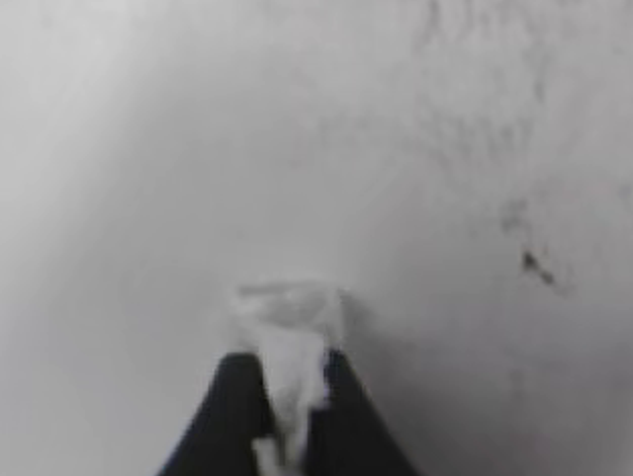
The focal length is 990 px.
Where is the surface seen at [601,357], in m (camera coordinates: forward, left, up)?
(0.122, -0.035, -0.015)

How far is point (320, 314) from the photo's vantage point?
11.8cm

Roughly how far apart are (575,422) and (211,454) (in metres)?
0.05

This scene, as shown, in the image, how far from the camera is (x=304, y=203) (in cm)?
11.7

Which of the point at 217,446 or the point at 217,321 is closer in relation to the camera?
the point at 217,446

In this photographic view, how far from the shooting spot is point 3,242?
11.7 cm

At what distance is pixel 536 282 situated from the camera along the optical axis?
120mm

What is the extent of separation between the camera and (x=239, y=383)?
110 millimetres

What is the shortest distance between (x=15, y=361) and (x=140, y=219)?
0.02m

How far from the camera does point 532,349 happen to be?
0.399 ft

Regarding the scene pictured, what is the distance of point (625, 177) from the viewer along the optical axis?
11.8 centimetres

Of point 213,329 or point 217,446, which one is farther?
point 213,329

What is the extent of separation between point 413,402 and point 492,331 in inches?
0.51

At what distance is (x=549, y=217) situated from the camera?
0.389 ft

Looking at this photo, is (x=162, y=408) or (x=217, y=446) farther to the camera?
(x=162, y=408)

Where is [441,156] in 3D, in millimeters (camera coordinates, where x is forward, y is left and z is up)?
(117, -15, 10)

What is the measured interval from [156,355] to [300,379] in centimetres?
2.1

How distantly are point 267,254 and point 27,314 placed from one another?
0.098 feet

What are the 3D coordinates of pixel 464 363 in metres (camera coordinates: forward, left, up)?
(0.122, -0.018, -0.015)

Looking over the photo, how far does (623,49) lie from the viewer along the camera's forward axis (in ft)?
0.38
